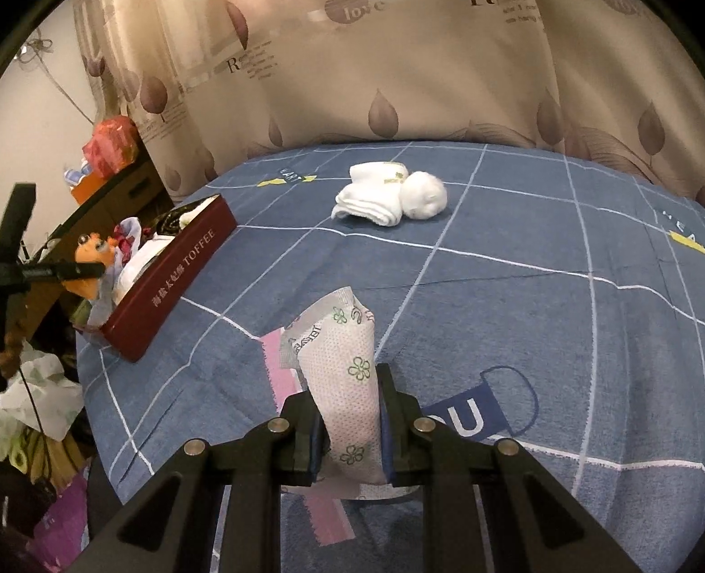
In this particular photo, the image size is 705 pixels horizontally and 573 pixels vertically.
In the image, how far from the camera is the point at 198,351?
189 millimetres

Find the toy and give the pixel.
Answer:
(91, 286)

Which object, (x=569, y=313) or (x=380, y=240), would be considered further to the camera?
(x=380, y=240)

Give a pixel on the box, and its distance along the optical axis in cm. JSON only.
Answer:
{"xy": [172, 283], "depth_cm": 25.2}

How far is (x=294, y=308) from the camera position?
0.198 m

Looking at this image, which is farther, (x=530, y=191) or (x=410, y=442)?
(x=530, y=191)

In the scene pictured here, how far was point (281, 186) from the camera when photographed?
1.364 feet

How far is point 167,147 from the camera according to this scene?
0.627m

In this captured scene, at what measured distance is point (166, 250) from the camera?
0.250 m

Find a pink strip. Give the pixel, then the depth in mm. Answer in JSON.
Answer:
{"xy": [285, 378], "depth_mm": 156}

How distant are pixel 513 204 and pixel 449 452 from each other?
0.824 feet

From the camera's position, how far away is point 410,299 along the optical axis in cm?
17.9

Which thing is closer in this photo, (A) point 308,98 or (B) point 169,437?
(B) point 169,437

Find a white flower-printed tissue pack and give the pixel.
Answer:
(344, 374)

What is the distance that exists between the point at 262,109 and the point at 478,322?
0.632 metres

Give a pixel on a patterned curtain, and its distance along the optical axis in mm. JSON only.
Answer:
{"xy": [398, 76], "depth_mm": 345}

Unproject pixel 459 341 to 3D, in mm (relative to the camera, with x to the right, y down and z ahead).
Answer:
(60, 30, 146)

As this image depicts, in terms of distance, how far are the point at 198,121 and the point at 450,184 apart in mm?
690

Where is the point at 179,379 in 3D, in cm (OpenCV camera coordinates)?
(-13.1, 6.8, 17.2)

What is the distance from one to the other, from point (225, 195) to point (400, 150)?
337mm

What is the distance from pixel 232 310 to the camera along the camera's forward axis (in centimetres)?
21.4

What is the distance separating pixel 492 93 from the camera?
0.298 metres
